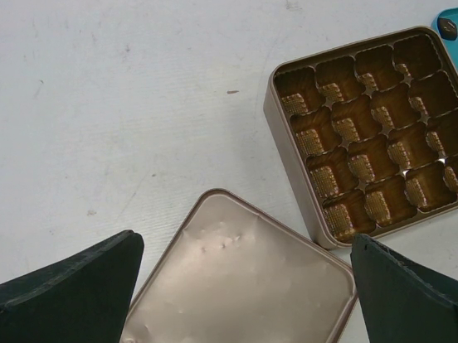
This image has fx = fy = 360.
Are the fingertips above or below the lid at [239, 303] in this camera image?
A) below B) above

B

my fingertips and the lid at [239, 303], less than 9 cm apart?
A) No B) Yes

A

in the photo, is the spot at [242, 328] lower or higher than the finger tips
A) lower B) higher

A

